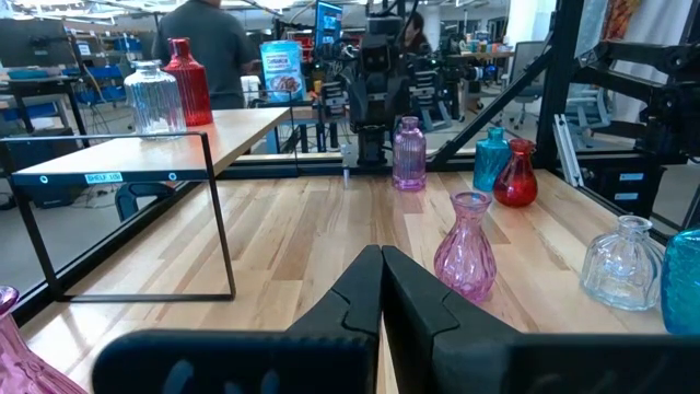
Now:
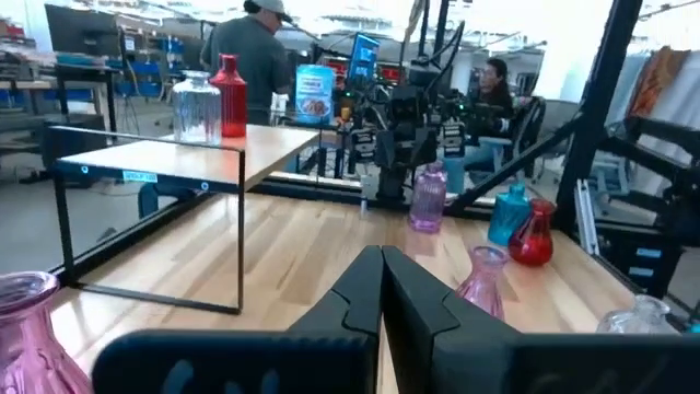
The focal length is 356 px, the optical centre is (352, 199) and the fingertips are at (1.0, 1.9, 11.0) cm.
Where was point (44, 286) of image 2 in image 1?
[3, 299]
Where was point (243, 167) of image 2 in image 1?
[208, 151]
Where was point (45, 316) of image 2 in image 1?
[12, 330]
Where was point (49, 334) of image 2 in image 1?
[23, 345]
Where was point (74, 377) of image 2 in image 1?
[59, 384]
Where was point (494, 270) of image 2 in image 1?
[479, 214]
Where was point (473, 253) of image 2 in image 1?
[455, 200]
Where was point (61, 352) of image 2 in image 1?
[39, 363]
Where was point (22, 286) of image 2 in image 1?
out of view
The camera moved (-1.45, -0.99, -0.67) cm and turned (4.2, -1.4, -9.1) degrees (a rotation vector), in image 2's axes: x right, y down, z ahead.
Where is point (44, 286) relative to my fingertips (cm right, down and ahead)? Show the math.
In image 1: (3, 299)
Lens distortion: small
Without the rotation = (3, 299) rotated by (-4.2, 1.4, 9.1) degrees = (1, 269)
Disparity in x = 1 - 44 = -43 px
Pixels from centre = 1 - 352 = -351 px
Depth = (focal length * move right - pixels from centre * move ahead) / disparity = (356 * (-1.45) - (-351) * (-0.67)) / (-43) = (-516.2 - 235.17) / (-43) = -751.37 / (-43) = 17.5 cm
Right of the camera: about -15.4 cm
Down from the camera: about 4.3 cm
From the fingertips = (right, down, depth) - fingertips = (-15.4, 4.3, 17.5) - (1.0, 1.9, 11.0) = (-16.4, 2.4, 6.5) cm
Is that point where the fingertips would close? no
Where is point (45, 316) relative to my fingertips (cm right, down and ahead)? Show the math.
In image 1: (12, 330)
Lens distortion: small
Without the rotation = (12, 330) rotated by (-4.2, 1.4, 9.1) degrees = (2, 301)
Disparity in x = 2 - 45 = -43 px
Pixels from centre = 2 - 352 = -350 px
Depth = (focal length * move right - pixels from centre * move ahead) / disparity = (356 * (-1.45) - (-350) * (-0.67)) / (-43) = (-516.2 - 234.5) / (-43) = -750.7 / (-43) = 17.5 cm
Right of the camera: about -15.3 cm
Down from the camera: about 5.8 cm
From the fingertips = (right, down, depth) - fingertips = (-15.3, 5.8, 17.5) - (1.0, 1.9, 11.0) = (-16.3, 3.9, 6.5) cm
Is that point where the fingertips would close? no
